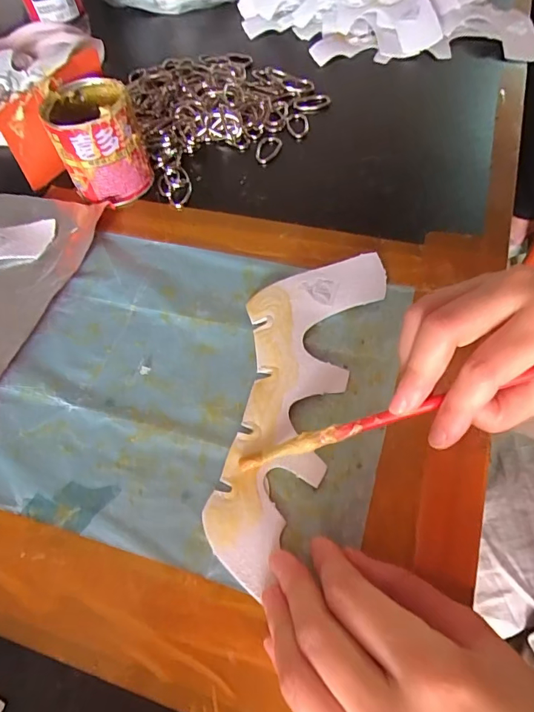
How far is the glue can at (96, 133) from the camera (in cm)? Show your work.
Endpoints: (77, 79), (118, 206)
Actual span ≈ 10.5 cm
Span in pixels = √((118 − 77)² + (206 − 79)²) = 133 px
Focal length ≈ 450 px
Distance = focal length × actual span / span in pixels = 450 × 10.5 / 133 = 35.5 cm
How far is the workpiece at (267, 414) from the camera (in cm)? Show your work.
Endpoints: (371, 253), (255, 600)
Actual span ≈ 21.7 cm
Span in pixels = √((371 − 255)² + (600 − 253)²) = 366 px
Distance = focal length × actual span / span in pixels = 450 × 21.7 / 366 = 26.7 cm
